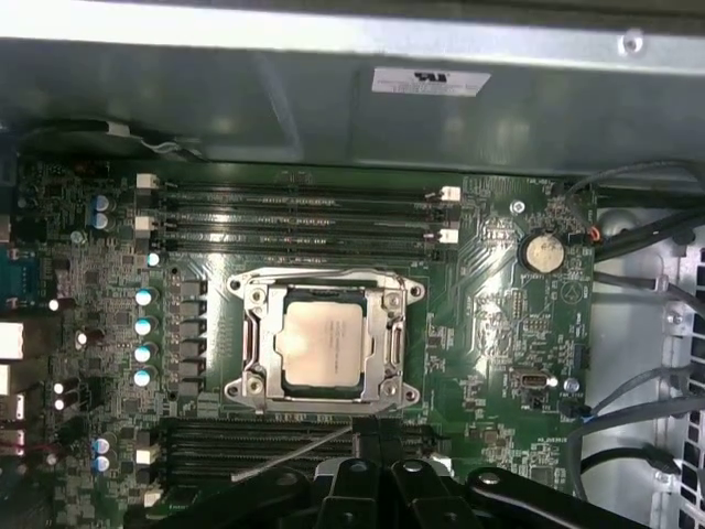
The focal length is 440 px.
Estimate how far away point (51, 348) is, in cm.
22.2
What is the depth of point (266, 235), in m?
0.228
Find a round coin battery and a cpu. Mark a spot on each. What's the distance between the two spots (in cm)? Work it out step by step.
Round coin battery: at (542, 254), depth ≈ 22.9 cm
Cpu: at (322, 345), depth ≈ 22.5 cm
Difference in the image plane ≈ 12.5 cm
Depth difference = 22.9 - 22.5 = 0.4 cm
Distance = √(difference in the image plane² + depth difference²) = √(12.5² + 0.4²) = 12.5 cm
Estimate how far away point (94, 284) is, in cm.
22.8
